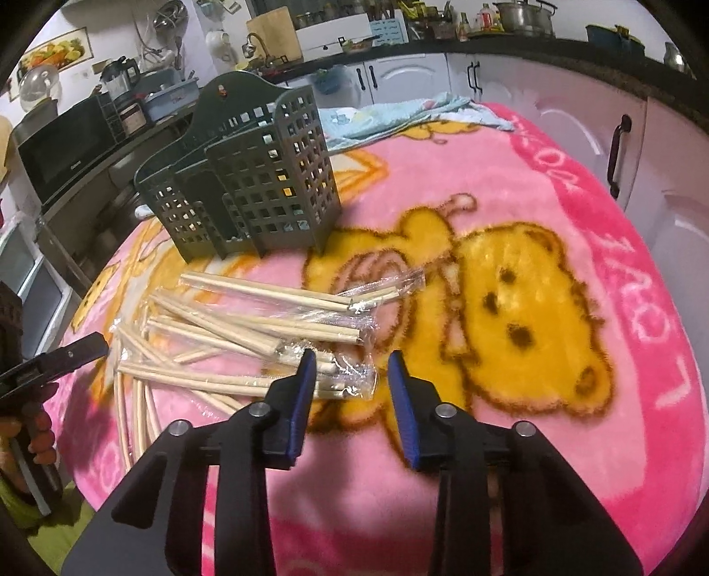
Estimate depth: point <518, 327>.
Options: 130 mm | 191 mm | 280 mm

130 mm

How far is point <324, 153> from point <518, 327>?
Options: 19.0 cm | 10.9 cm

19.0 cm

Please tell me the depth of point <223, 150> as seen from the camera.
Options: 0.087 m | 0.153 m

0.153 m

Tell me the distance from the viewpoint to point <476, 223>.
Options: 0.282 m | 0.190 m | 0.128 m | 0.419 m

0.190 m

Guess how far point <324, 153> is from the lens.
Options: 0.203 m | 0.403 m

0.203 m

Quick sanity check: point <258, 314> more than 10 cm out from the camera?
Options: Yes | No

Yes

